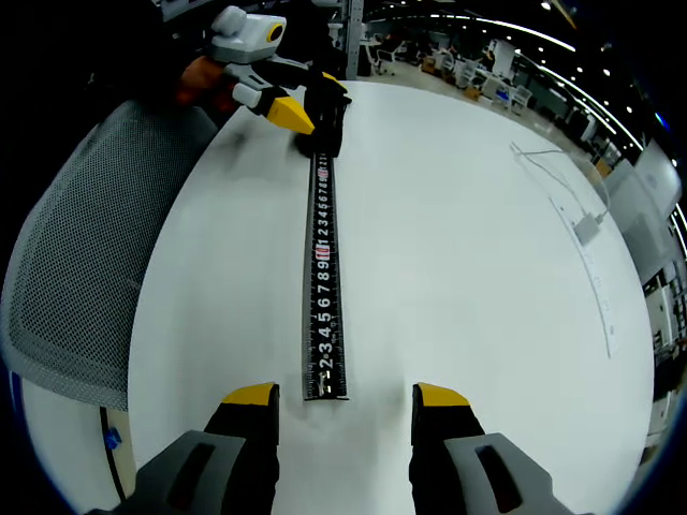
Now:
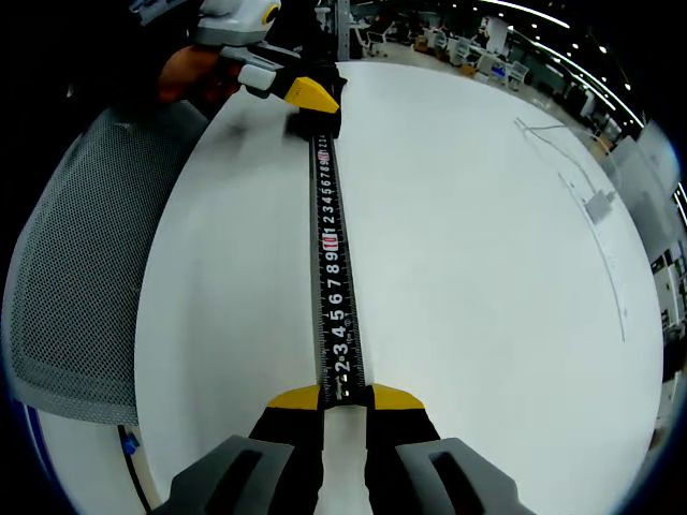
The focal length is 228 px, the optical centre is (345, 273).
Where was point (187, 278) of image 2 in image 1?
[188, 275]
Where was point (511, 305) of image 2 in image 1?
[491, 320]
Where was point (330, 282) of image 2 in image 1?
[320, 288]
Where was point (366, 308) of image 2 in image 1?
[354, 314]
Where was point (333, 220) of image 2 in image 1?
[327, 232]
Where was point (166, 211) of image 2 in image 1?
[172, 211]
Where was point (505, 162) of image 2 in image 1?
[496, 185]
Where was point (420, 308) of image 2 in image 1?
[402, 317]
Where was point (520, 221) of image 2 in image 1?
[505, 242]
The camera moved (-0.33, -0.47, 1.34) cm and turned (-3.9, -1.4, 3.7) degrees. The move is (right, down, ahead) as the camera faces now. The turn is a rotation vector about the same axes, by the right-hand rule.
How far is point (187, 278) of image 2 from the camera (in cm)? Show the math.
Same point in image 1: (188, 275)
Lens distortion: too large to triangulate
Estimated depth ≈ 15.1 cm
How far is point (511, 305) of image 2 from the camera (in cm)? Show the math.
Same point in image 1: (491, 320)
Lens distortion: too large to triangulate
Estimated depth ≈ 13.7 cm
